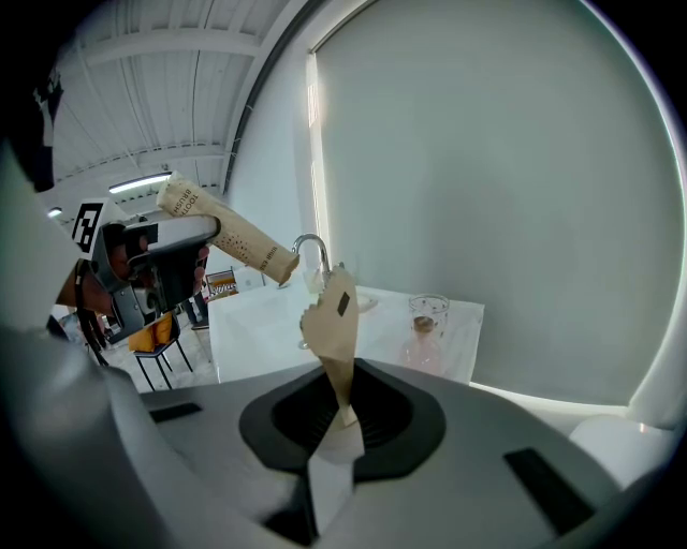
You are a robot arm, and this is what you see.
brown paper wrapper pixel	<228, 241>
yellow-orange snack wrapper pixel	not in this picture
